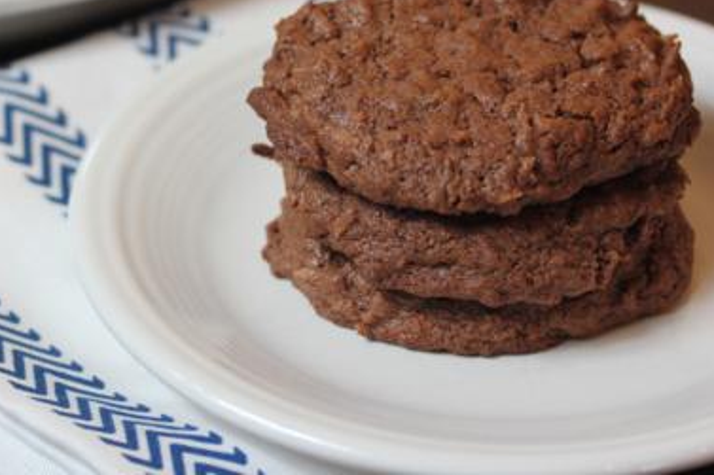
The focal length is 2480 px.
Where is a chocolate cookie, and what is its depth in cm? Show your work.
Position in the image: (476, 87)
Endpoints: (252, 91), (692, 87)
Apparent size = √((692 − 252)² + (91 − 87)²) = 440 px
Real size ≈ 7.4 cm
Distance from the camera = focal length × real size ÷ apparent size = 2480 × 7.4 ÷ 440 = 41.7 cm
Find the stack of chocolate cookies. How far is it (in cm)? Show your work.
Position in the image: (480, 159)
Endpoints: (252, 106), (680, 190)
Apparent size = √((680 − 252)² + (190 − 106)²) = 436 px
Real size ≈ 7.4 cm
Distance from the camera = focal length × real size ÷ apparent size = 2480 × 7.4 ÷ 436 = 42.1 cm
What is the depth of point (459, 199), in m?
0.41
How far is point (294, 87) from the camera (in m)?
0.43
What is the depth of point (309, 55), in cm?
43.0
